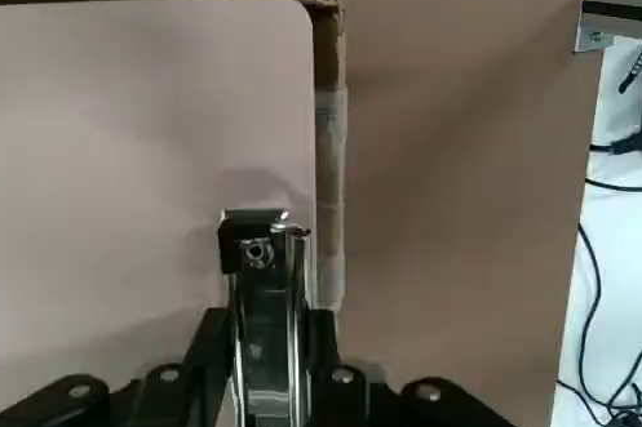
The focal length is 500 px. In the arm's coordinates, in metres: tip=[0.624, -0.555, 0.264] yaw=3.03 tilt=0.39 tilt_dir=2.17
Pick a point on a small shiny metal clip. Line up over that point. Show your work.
Small shiny metal clip: at (262, 247)
Spot straight below the gripper: (271, 335)
Offset right in the picture ≈ -0.002 m
Offset up in the picture ≈ 0.037 m
Picture right, in the arm's axes = (cos(yaw), sin(yaw)) = (cos(3.03), sin(3.03)) = (-0.994, 0.111)
Picture up, in the arm's axes = (-sin(yaw), cos(yaw)) = (-0.111, -0.994)
Move = offset right · picture right + offset up · picture up = -0.002 · (-0.994, 0.111) + 0.037 · (-0.111, -0.994) = (-0.002, -0.037) m
Target = tip + move = (0.624, -0.555) + (-0.002, -0.037) = (0.622, -0.592) m
Distance to move = √((-0.002)² + (-0.037)²) = 0.037 m
Lined up before the move (within 0.02 m)? 0.037 ≥ 0.02, so no
